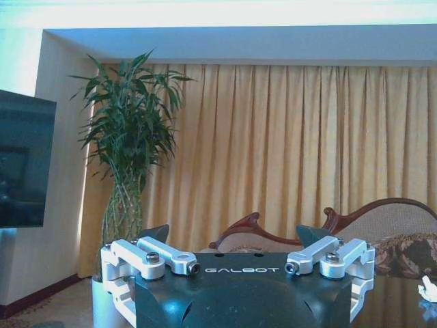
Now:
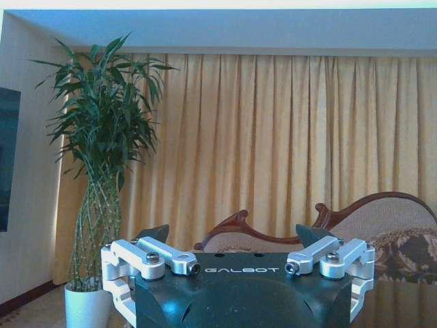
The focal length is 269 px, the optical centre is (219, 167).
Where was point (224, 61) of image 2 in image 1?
[239, 71]
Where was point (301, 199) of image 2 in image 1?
[311, 203]
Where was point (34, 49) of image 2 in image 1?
[66, 62]
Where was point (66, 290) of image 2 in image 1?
[93, 281]
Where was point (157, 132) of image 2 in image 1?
[176, 138]
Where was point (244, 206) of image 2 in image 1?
[256, 208]
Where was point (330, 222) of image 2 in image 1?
[338, 225]
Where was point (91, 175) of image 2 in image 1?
[117, 177]
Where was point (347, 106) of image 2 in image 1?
[358, 114]
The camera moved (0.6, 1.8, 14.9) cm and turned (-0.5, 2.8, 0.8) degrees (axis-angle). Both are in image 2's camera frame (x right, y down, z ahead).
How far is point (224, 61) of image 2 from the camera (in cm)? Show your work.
In image 1: (239, 71)
Lens distortion: small
Without the rotation = (239, 71) rotated by (0.5, -2.8, -0.8) degrees = (225, 68)
Parallax in y = 68 - 61 = 7 px, too small to triangulate
Depth by eye ≈ 261.4 cm
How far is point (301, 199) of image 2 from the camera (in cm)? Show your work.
In image 1: (311, 203)
Lens distortion: small
Without the rotation = (311, 203) rotated by (0.5, -2.8, -0.8) degrees = (297, 199)
Parallax in x = 297 - 301 = -4 px, too small to triangulate
Depth by eye ≈ 242.2 cm
